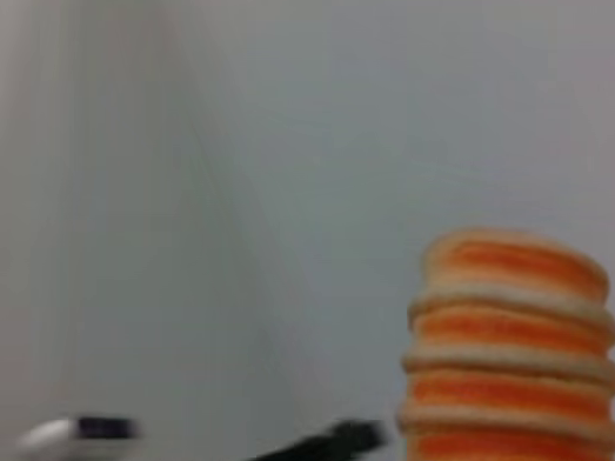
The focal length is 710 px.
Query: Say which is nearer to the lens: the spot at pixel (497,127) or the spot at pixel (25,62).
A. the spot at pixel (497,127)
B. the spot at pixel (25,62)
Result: A.
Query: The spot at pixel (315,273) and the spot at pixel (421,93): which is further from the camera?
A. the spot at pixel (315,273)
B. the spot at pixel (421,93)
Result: A.
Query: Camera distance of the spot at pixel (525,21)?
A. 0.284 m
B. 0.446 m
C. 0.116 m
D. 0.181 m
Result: B.
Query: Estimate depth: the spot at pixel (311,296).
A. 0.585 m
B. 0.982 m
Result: A.
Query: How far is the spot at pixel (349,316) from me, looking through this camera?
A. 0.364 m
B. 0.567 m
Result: B.
